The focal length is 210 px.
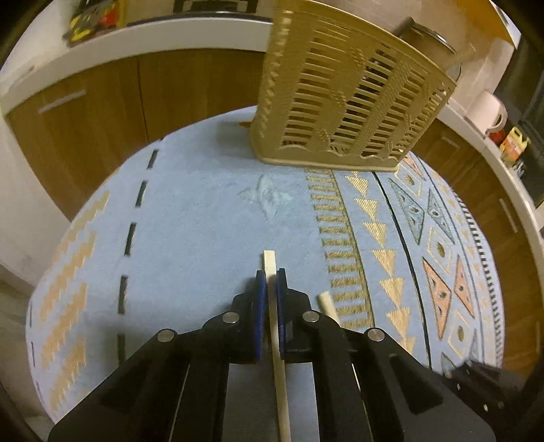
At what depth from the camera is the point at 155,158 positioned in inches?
6.53

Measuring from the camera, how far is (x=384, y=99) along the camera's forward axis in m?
0.130

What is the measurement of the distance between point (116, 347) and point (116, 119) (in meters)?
0.377

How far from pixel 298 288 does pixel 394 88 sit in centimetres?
17.2

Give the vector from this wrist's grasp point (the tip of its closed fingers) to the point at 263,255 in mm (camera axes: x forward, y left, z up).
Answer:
(10, 6, 14)

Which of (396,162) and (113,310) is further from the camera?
(396,162)

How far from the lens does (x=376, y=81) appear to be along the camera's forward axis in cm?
11.6

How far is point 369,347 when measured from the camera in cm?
6.1

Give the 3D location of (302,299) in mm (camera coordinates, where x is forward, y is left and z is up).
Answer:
(96, -15, -36)

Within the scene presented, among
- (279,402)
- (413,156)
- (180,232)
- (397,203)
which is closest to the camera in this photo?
(279,402)

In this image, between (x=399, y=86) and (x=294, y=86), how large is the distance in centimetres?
8.8

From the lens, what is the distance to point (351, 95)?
12.8 centimetres

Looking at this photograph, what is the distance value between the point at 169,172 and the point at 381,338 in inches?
7.27

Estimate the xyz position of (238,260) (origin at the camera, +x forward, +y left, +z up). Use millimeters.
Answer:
(135, 22, -23)

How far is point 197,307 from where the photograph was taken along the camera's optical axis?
4.51 inches

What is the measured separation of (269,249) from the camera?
144 millimetres

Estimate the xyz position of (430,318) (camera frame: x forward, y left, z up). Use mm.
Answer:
(136, -145, -85)

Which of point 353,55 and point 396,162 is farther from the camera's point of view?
point 396,162

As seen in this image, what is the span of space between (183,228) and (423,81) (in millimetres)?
229

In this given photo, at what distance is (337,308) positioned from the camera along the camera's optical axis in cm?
13.0

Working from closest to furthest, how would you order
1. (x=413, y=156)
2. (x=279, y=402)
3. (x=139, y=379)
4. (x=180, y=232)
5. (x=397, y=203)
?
(x=139, y=379) → (x=279, y=402) → (x=180, y=232) → (x=397, y=203) → (x=413, y=156)

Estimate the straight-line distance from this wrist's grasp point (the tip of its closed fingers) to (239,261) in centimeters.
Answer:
2.4

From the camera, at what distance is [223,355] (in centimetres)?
6.3

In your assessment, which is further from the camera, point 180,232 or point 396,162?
point 396,162

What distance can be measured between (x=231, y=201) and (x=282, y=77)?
10.0 centimetres

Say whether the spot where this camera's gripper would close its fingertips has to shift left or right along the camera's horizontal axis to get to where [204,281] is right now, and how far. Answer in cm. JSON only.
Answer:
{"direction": "left", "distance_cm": 4.2}

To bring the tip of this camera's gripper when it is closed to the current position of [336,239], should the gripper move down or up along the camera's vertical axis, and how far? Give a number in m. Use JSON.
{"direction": "up", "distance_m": 0.023}
